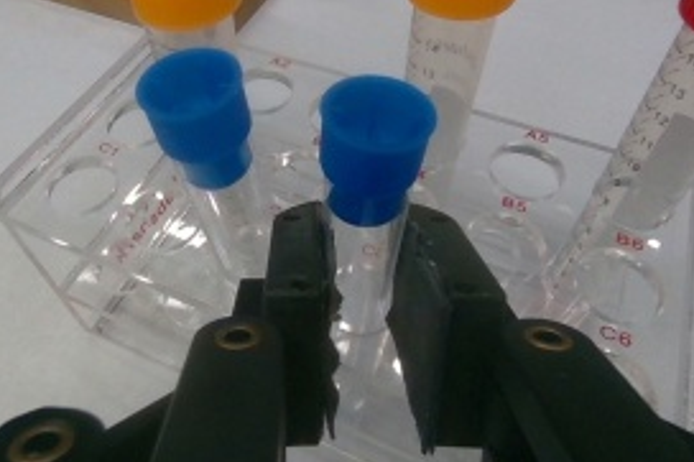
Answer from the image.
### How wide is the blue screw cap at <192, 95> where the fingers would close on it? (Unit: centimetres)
About 1.4 cm.

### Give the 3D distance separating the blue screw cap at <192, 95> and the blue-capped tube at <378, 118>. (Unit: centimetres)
My estimate is 2.8 cm.

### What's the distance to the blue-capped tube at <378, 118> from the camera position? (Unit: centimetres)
I'd say 6.5 cm.

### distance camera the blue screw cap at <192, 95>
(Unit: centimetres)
Estimated at 7.8 cm.

